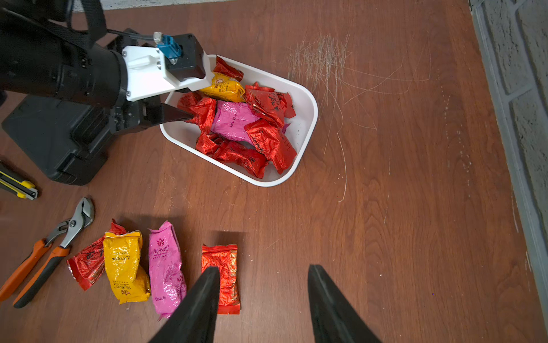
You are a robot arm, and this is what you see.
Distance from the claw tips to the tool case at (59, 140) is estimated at 437 millimeters.
